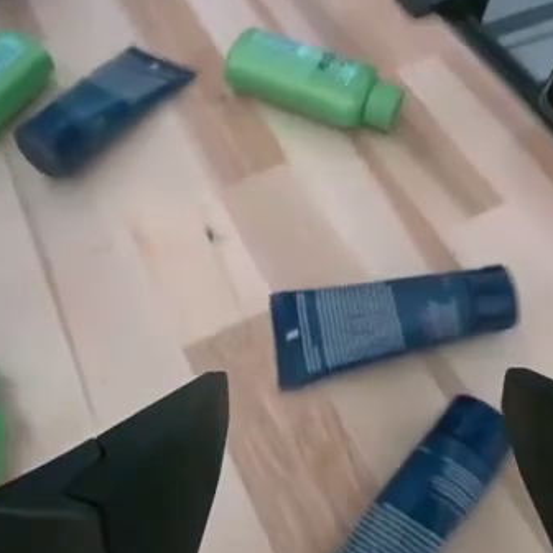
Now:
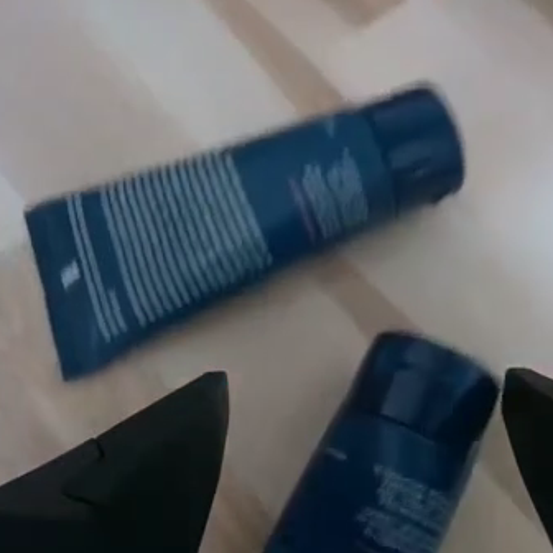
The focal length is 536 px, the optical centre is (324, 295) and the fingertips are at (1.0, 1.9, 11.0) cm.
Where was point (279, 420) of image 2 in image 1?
[391, 434]
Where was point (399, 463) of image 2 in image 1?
[458, 460]
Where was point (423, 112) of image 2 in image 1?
[498, 281]
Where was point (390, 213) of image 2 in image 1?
[472, 332]
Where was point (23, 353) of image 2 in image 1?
[260, 371]
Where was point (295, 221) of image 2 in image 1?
[420, 327]
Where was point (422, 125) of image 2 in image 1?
[496, 288]
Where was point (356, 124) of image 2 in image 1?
[459, 282]
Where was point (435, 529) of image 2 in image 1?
[473, 497]
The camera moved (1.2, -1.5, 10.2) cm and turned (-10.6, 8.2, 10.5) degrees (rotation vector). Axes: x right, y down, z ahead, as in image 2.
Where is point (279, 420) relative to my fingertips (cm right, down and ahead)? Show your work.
Same point in image 1: (391, 434)
Lens distortion: small
Without the rotation = (391, 434) rotated by (10.6, -8.2, -10.5) degrees = (328, 324)
Shift in y = 324 - 420 = -96 px
Pixels from centre = 324 - 295 = 29 px
Depth = (focal length × move down - pixels from centre × move ahead) / shift = (536 × (-1.5) - 29 × 10.2) / (-96) = (-804 - 295.8) / (-96) = -1099.8 / (-96) = 11.5 cm
Right of the camera = (x - centre x) × depth / focal length = (279 - 324) × 11.5 / 536 = -1.0 cm
Down from the camera = (y - centre y) × depth / focal length = (420 - 295) × 11.5 / 536 = 2.7 cm
From the fingertips = (right, down, depth) - fingertips = (-1.0, 2.7, 11.5) - (1.0, 1.9, 11.0) = (-2.0, 0.8, 0.5) cm
Would closing now pinch that exact spot? yes
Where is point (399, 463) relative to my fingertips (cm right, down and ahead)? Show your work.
Same point in image 1: (458, 460)
Lens distortion: small
Without the rotation = (458, 460) rotated by (10.6, -8.2, -10.5) degrees = (393, 335)
Shift in y = 335 - 463 = -128 px
Pixels from centre = 335 - 295 = 40 px
Depth = (focal length × move down - pixels from centre × move ahead) / shift = (536 × (-1.5) - 40 × 10.2) / (-128) = (-804 - 408) / (-128) = -1212 / (-128) = 9.5 cm
Right of the camera = (x - centre x) × depth / focal length = (399 - 324) × 9.5 / 536 = 1.3 cm
Down from the camera = (y - centre y) × depth / focal length = (463 - 295) × 9.5 / 536 = 3.0 cm
From the fingertips = (right, down, depth) - fingertips = (1.3, 3.0, 9.5) - (1.0, 1.9, 11.0) = (0.3, 1.1, -1.5) cm
Would closing now pinch that exact spot? yes
